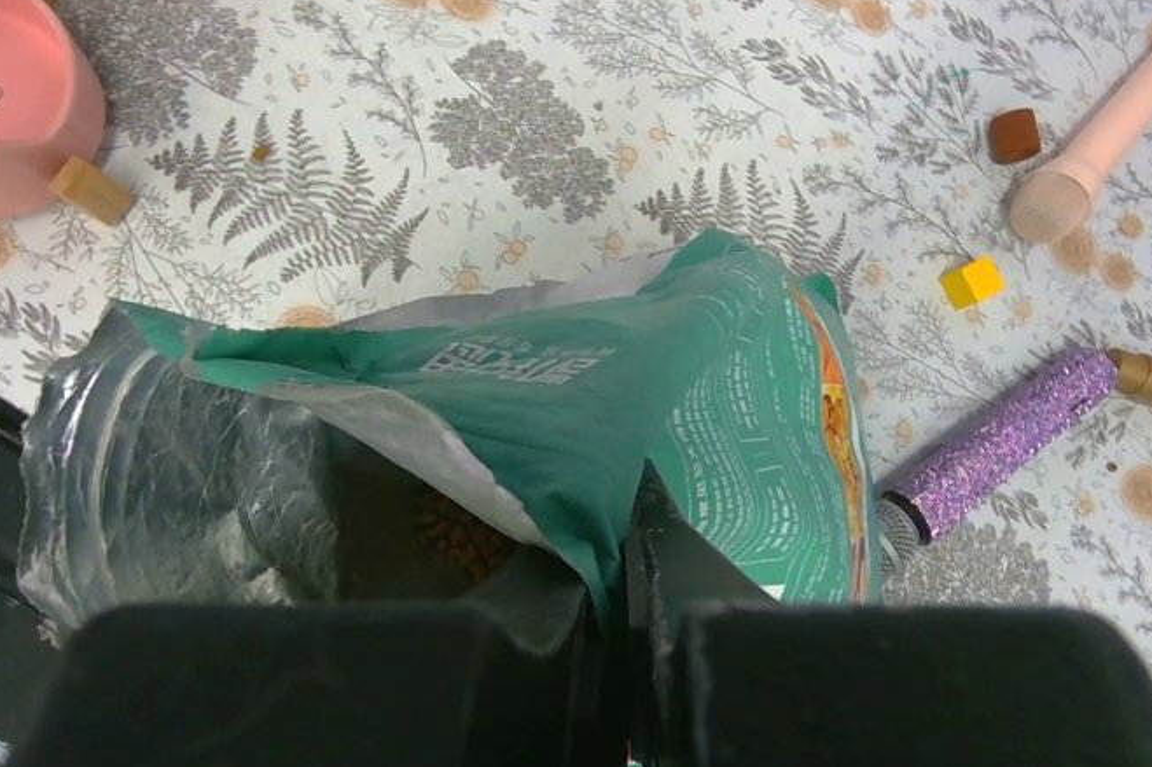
The purple glitter stick at (986, 449) and the small wooden block at (86, 187) sit about 21 in from each other.
Relative to the camera, the purple glitter stick at (986, 449) sits at a depth of 19 in.
